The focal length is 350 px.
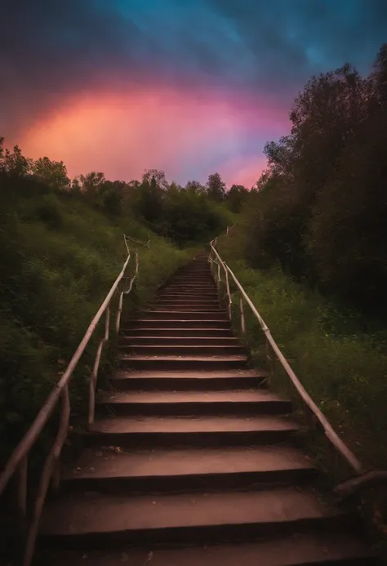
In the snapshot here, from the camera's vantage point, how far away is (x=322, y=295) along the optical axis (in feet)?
29.3

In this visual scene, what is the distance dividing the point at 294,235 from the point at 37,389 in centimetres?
984

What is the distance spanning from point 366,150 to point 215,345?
16.8 feet

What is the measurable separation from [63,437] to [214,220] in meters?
29.1

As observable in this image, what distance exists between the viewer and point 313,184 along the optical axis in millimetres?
10188

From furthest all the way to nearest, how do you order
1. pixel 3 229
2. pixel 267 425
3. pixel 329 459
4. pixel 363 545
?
pixel 3 229, pixel 267 425, pixel 329 459, pixel 363 545

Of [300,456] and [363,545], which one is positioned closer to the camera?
[363,545]

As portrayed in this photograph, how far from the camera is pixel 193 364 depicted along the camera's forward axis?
5477 mm

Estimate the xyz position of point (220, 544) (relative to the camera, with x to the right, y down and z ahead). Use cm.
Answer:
(21, 206, 273)

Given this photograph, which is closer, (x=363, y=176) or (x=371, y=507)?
(x=371, y=507)

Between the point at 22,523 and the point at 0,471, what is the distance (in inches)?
16.4

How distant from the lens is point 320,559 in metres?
2.57

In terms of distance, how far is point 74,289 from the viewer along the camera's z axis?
6.59 metres

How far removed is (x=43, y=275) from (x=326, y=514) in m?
5.04

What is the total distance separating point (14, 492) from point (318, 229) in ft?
24.9

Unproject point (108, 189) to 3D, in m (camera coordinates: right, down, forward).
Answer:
(-5.95, -6.49, 24.22)

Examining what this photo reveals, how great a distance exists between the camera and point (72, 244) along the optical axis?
1073 centimetres

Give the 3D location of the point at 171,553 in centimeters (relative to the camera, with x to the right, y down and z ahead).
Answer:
(-17, 205, 263)

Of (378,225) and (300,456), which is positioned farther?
(378,225)

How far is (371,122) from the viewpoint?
7.95m

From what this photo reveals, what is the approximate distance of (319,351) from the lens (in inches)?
206

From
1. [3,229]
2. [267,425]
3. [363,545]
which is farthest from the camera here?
[3,229]

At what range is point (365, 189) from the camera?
7000 millimetres
